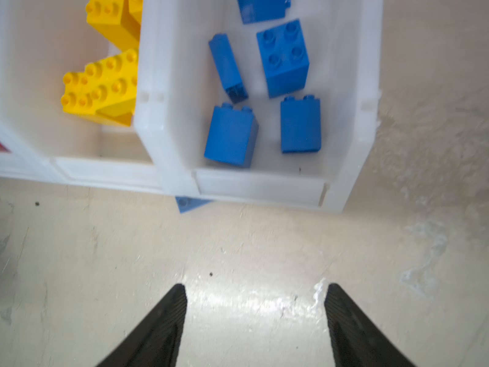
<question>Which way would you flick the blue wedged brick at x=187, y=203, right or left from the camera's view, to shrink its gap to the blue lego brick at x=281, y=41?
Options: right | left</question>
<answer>right</answer>
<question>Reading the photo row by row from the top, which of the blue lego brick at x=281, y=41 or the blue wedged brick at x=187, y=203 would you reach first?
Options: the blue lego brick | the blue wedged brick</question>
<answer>the blue lego brick</answer>
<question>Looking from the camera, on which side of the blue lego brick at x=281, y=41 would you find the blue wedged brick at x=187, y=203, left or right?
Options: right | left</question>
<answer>left</answer>
